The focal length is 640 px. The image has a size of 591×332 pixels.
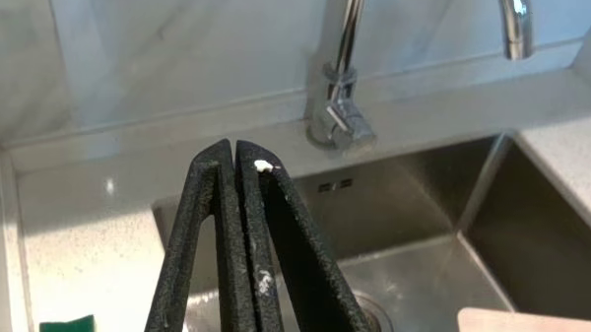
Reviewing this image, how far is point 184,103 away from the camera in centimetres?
80.3

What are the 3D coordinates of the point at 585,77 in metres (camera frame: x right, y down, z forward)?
(0.411, -0.127, 1.015)

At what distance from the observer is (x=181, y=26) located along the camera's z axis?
716 millimetres

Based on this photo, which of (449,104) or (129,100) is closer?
(129,100)

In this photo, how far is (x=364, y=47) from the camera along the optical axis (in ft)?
2.78

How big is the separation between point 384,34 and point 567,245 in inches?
13.70

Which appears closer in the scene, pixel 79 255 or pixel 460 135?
pixel 79 255

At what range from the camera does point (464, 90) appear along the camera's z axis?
38.28 inches

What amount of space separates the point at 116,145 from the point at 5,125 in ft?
0.46

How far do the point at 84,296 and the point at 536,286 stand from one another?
0.60 meters

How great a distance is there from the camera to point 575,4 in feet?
3.13

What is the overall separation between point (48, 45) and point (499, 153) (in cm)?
61.4

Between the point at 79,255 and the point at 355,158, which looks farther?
the point at 355,158

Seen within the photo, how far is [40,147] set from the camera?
75.6 cm

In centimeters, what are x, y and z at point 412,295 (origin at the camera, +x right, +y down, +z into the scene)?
(16.3, 18.7, 96.4)

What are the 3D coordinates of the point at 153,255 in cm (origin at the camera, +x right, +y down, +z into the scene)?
(-16.2, 10.1, 70.5)

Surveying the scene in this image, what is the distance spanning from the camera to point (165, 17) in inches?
27.54

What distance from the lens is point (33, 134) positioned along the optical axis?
0.74m

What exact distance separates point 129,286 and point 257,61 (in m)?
0.32

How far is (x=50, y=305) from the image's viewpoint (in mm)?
641

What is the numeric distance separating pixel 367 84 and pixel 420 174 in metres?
0.14
